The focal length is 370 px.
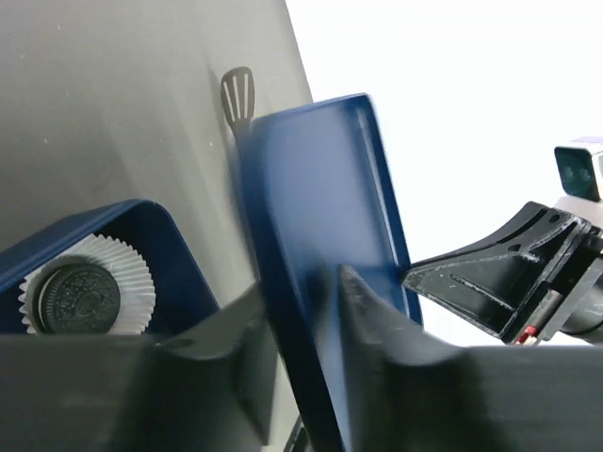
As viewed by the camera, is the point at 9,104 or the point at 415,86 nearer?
the point at 9,104

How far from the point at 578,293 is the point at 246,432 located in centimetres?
25.5

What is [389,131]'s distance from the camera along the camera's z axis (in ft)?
2.206

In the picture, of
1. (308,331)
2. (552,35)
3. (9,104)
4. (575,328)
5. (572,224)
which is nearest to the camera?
(308,331)

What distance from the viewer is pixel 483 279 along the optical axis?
0.861 ft

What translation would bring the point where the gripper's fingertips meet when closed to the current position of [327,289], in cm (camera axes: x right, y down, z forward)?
(0.7, 0.6, -0.4)

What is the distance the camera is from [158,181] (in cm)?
29.4

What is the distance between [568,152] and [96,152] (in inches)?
13.32

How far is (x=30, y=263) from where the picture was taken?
0.492 feet

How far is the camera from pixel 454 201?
67.9 centimetres

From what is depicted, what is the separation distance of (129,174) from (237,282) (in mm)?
152

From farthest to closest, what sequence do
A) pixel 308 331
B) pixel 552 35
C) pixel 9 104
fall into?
pixel 552 35 > pixel 9 104 > pixel 308 331

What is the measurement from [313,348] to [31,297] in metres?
0.160

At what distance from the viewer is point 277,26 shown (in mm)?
571

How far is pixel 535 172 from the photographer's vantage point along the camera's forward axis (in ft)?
2.010

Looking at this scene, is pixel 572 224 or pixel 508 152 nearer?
pixel 572 224

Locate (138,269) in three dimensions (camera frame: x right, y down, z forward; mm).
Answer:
(-106, 27, 230)

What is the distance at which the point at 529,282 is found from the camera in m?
0.255

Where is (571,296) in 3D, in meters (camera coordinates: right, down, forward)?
(0.176, 0.046, 0.242)

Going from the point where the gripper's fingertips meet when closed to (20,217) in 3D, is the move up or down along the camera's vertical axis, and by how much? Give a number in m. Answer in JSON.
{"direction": "up", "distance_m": 0.024}

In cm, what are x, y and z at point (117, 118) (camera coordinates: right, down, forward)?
(-13.8, -7.9, 26.6)

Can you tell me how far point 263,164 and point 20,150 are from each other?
17.6 cm

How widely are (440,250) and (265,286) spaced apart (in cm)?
66.6

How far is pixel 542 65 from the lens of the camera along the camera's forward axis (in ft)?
1.847

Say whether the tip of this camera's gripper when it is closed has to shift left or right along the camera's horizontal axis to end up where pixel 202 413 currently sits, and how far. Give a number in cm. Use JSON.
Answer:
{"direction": "left", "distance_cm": 1.7}

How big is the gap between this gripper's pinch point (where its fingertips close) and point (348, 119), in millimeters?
108

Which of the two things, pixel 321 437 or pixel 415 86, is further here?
pixel 415 86
